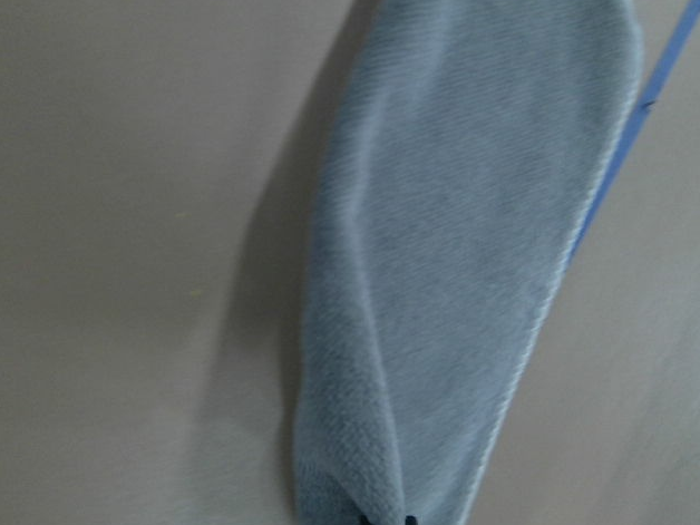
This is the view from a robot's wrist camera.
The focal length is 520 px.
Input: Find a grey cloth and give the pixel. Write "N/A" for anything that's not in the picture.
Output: (476,276)
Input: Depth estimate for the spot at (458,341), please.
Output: Around 0.206 m
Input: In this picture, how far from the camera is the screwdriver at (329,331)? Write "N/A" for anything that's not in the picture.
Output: N/A
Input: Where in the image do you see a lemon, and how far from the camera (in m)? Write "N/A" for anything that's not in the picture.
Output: N/A
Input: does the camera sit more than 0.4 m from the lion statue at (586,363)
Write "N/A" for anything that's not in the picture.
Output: N/A
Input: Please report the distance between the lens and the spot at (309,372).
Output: Around 0.176 m
